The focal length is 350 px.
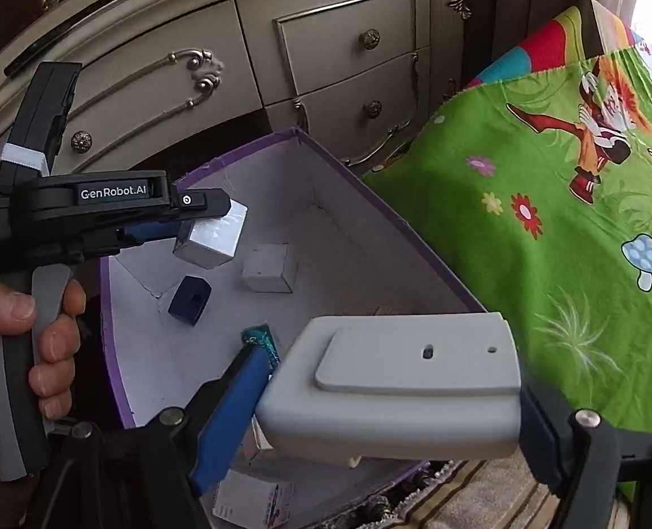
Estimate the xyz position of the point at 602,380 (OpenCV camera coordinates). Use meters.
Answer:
(0.164, 0.075, 0.153)

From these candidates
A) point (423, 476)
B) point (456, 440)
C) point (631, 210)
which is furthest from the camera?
point (631, 210)

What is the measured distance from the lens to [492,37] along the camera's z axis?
430 mm

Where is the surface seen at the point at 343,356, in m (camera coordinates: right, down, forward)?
(0.005, 0.029, 0.106)

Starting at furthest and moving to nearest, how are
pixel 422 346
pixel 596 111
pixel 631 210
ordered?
pixel 596 111, pixel 631 210, pixel 422 346

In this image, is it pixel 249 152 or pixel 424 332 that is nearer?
pixel 424 332

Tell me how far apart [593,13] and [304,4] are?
13.81 inches

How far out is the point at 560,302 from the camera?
187mm

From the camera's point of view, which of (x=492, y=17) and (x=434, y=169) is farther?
(x=492, y=17)

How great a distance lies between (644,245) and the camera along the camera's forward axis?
0.639 ft

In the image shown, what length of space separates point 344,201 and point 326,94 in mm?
183

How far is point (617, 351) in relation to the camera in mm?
158

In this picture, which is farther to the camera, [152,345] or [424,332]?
[152,345]

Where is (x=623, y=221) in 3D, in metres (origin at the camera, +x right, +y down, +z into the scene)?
(0.248, -0.035, 0.211)

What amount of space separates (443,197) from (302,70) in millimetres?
264

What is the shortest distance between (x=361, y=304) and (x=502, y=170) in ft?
0.60

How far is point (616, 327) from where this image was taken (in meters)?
0.17

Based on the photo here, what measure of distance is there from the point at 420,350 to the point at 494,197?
0.16 meters

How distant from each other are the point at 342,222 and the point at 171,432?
0.32 m

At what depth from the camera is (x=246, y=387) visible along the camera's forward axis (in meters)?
0.10

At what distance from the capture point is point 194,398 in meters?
0.09

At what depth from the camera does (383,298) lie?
33.5 centimetres

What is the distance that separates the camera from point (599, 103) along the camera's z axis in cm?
27.5
